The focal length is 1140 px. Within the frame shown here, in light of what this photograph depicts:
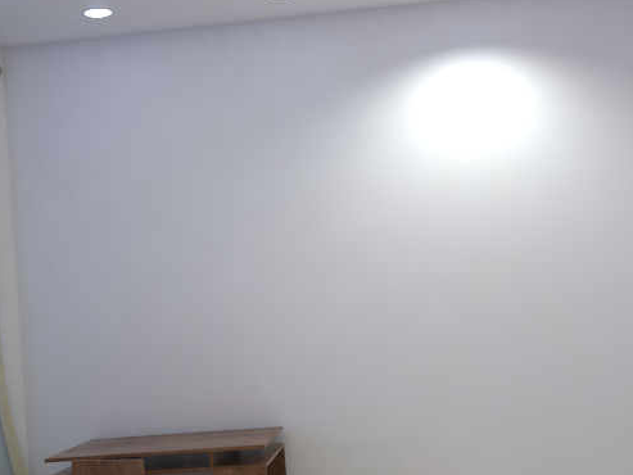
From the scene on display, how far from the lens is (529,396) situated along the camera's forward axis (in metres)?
5.17

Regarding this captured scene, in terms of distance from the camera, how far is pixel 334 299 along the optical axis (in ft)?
17.3

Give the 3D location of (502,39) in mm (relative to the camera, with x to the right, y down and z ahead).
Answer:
(854, -911, 5293)

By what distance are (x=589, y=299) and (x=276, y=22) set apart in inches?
76.0

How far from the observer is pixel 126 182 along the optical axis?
5368 mm

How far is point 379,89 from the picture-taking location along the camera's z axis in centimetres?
531

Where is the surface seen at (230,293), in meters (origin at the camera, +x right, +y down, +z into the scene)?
(-0.40, 0.26, 5.30)

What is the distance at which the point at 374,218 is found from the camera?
528 cm

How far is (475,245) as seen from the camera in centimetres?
523

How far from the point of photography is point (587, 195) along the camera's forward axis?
17.1ft

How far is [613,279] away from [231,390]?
71.2 inches

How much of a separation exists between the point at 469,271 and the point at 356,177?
26.5 inches

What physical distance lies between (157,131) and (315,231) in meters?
0.89

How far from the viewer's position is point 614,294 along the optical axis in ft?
17.0

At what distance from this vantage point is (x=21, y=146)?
542 centimetres

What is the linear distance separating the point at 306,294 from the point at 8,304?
142cm

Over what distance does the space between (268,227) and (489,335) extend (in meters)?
1.13

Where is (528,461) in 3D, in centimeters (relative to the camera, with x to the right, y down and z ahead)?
(95, 101, 516)
